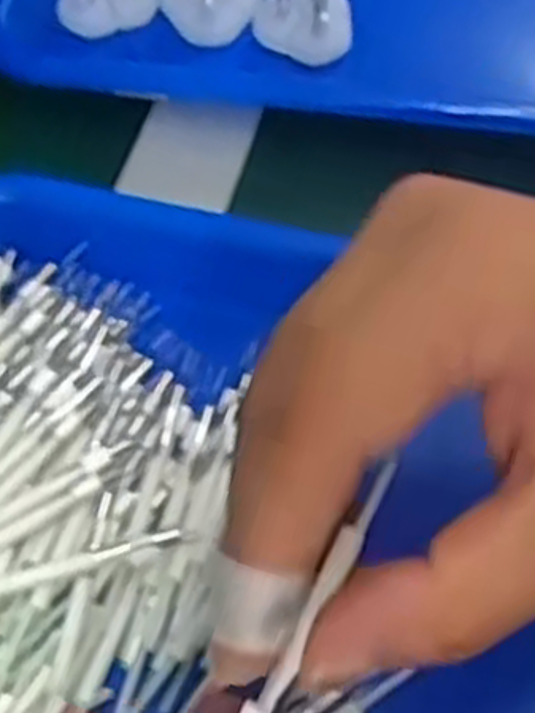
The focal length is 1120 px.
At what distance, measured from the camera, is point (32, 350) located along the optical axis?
33.5cm

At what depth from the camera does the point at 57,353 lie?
339 millimetres

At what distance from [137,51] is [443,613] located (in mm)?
294

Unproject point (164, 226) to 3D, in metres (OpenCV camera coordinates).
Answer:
(-0.032, -0.041, 0.353)

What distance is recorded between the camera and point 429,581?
213mm

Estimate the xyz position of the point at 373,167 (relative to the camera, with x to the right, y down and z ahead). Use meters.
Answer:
(0.039, -0.070, 0.404)

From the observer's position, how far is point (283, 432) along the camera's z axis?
19.8 centimetres

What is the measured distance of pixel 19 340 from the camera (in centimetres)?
33.4

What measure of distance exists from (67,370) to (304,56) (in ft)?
0.53

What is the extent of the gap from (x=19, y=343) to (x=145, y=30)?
0.16 metres

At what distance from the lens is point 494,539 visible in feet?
0.69

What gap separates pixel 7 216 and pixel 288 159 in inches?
4.21

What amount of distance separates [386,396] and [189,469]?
14.0 centimetres

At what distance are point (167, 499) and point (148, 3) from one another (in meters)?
0.20

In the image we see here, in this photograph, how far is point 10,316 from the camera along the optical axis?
1.110ft

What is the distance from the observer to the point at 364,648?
8.34 inches

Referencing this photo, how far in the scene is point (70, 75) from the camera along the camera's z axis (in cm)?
38.5

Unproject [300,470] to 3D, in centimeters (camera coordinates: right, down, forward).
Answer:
(0.6, 1.9, 19.8)
